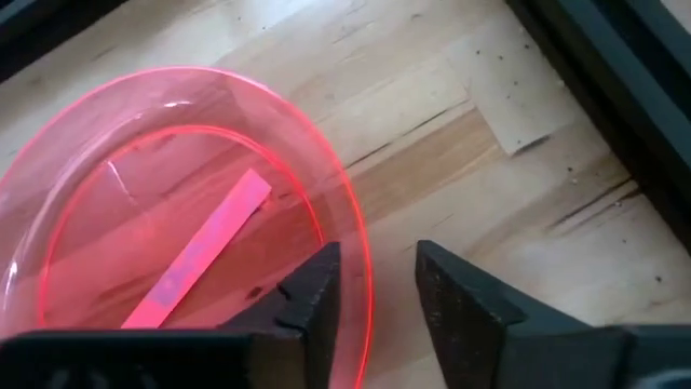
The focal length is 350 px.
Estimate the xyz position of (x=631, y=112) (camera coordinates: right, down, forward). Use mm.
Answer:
(75, -22, 94)

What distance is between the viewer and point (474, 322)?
7.1 centimetres

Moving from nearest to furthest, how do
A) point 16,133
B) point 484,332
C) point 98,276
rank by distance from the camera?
point 484,332 → point 98,276 → point 16,133

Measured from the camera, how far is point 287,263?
0.12 meters

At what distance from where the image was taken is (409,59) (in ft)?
0.40

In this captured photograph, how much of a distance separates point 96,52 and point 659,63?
20.5 cm

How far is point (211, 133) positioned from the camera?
0.13 metres

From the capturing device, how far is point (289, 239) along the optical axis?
120mm

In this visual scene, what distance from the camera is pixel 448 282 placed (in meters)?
0.08

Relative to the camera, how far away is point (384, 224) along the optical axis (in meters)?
0.11

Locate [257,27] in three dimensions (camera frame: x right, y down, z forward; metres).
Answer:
(-0.037, -0.065, 0.136)

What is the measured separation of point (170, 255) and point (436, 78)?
11.4 cm

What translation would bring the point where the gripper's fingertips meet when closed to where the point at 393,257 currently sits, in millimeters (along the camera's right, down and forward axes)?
(3, 1, 3)

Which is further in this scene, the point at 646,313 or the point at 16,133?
the point at 16,133

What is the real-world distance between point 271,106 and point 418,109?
5.3 cm

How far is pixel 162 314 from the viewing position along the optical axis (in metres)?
0.12

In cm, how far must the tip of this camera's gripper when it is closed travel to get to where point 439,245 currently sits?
1.7

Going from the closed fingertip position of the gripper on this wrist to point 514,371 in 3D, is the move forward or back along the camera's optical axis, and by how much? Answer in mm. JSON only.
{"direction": "back", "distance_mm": 52}

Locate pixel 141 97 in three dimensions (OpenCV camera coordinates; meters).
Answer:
(-0.086, -0.040, 0.142)

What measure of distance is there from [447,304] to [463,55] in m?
0.08

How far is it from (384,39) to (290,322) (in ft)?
0.34

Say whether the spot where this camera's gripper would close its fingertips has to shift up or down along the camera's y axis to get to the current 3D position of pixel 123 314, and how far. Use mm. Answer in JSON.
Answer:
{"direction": "down", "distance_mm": 25}

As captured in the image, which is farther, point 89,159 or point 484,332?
point 89,159

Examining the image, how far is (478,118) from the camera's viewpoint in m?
0.11

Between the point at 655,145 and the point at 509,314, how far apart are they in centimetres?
6.8

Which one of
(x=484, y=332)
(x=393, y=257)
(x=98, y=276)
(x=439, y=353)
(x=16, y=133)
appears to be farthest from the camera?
(x=16, y=133)

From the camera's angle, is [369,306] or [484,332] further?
[369,306]
